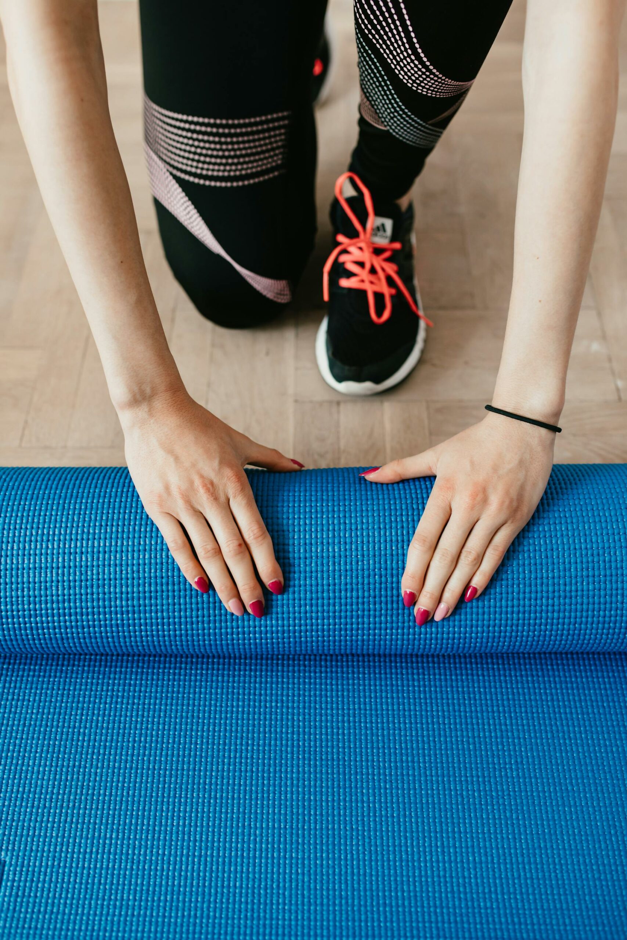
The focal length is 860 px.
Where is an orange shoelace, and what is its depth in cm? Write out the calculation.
Position in the image: (366, 259)
Endpoints: (338, 178), (388, 319)
Apparent size = sqrt((388 - 338)^2 + (319 - 178)^2) = 150 px
Actual size: about 14.0 cm
Depth = focal length * actual size / apparent size = 860 * 14.0 / 150 = 80.3 cm
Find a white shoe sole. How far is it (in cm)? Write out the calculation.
Position in the image: (370, 385)
Endpoints: (323, 378), (425, 335)
Apparent size = sqrt((425 - 323)^2 + (378 - 335)^2) = 111 px
Actual size: about 10.4 cm
Depth = focal length * actual size / apparent size = 860 * 10.4 / 111 = 80.6 cm
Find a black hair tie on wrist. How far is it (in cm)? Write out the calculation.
Position in the image: (525, 419)
Endpoints: (485, 406), (561, 430)
Apparent size = sqrt((561 - 485)^2 + (430 - 406)^2) = 80 px
Actual size: about 5.1 cm
Depth = focal length * actual size / apparent size = 860 * 5.1 / 80 = 54.8 cm
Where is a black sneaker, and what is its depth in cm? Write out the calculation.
Position in the image: (370, 295)
Endpoints: (359, 179), (368, 393)
Apparent size = sqrt((368 - 359)^2 + (393 - 179)^2) = 214 px
Actual size: about 20.1 cm
Depth = focal length * actual size / apparent size = 860 * 20.1 / 214 = 80.8 cm
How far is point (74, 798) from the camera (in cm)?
52.5
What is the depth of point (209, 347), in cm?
84.2
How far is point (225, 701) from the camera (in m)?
0.555
